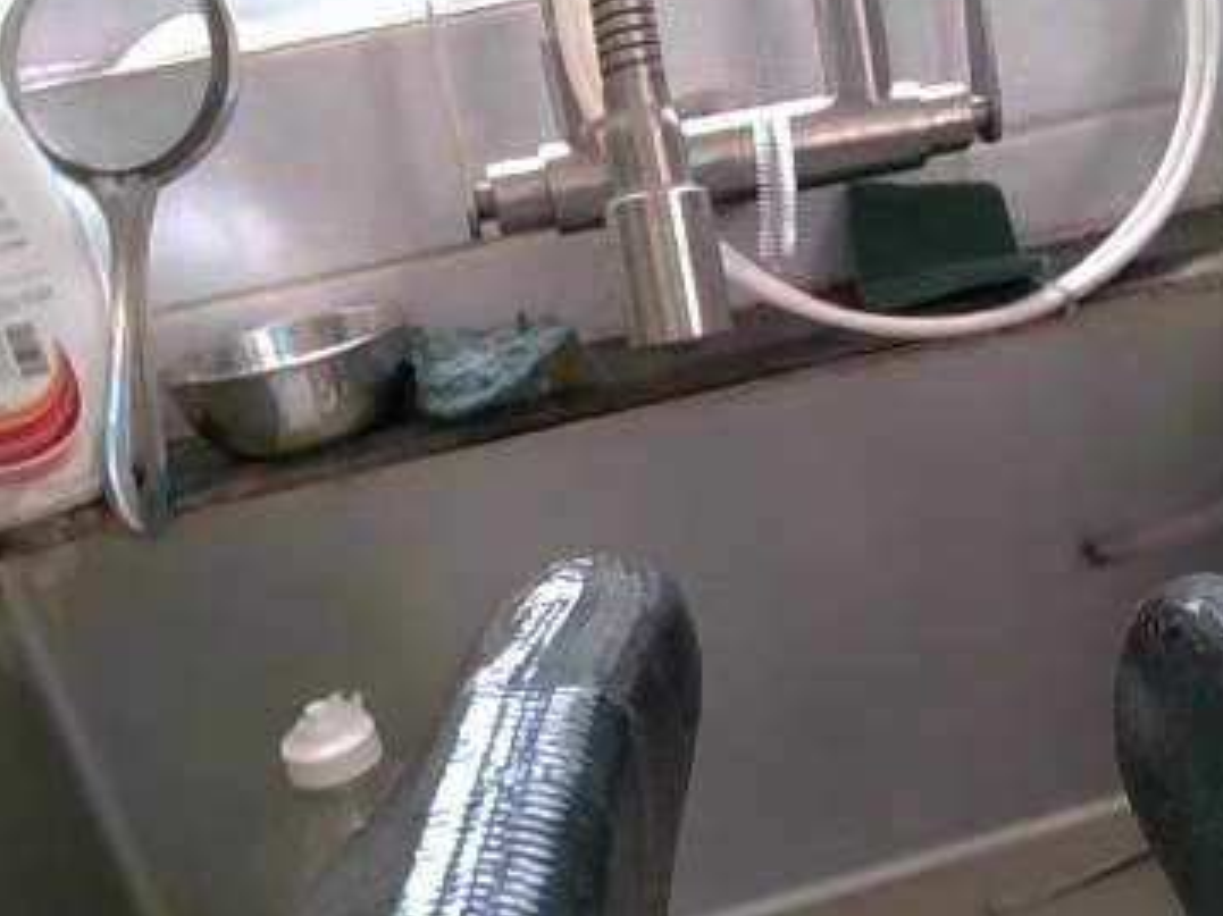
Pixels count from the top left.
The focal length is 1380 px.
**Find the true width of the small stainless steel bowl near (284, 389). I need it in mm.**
Approximately 74 mm.

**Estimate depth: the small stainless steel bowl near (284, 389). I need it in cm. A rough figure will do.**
Close to 46 cm.

